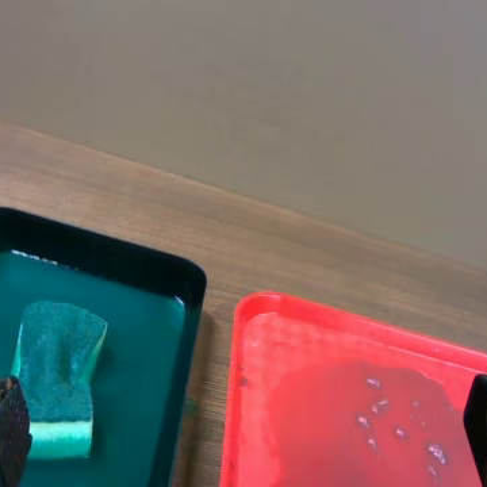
gripper opening for the sponge = 41 mm
measured depth of the sponge = 275 mm
the sponge max extent = 94 mm
